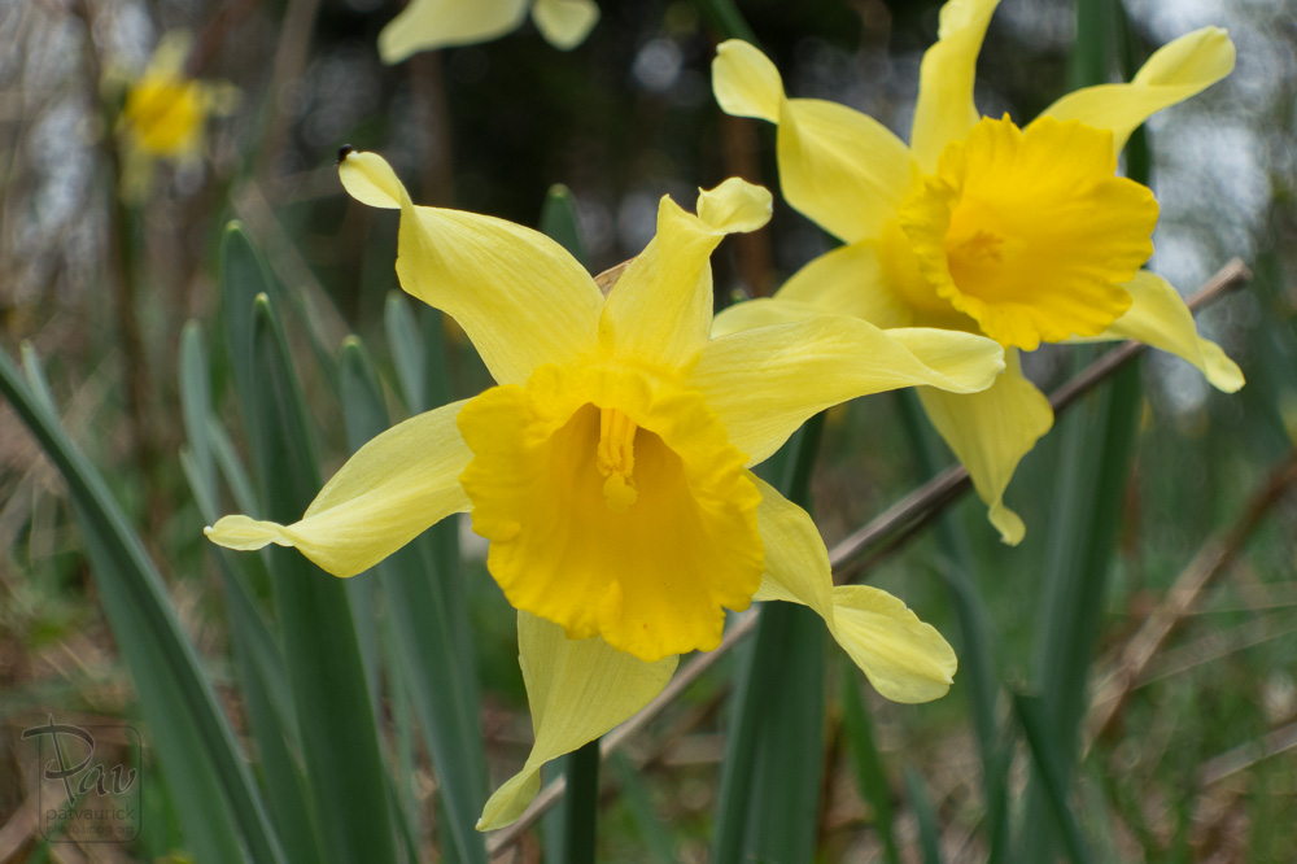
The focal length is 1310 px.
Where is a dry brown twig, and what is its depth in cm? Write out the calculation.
Location: (855, 549)
Opposite edges: (487, 845), (1239, 264)
Span in pixels = √((1239 − 487)² + (845 − 264)²) = 950 px
True span ≈ 14.1 cm
Depth = focal length × true span / span in pixels = 1310 × 14.1 / 950 = 19.4 cm
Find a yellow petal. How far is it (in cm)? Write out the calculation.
Location: (826, 372)
Opposite edges: (691, 385), (998, 347)
Span in pixels = √((998 − 691)² + (385 − 347)²) = 309 px
True span ≈ 3.3 cm
Depth = focal length × true span / span in pixels = 1310 × 3.3 / 309 = 14.0 cm
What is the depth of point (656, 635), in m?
0.134
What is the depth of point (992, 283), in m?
0.175
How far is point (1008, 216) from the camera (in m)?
0.177
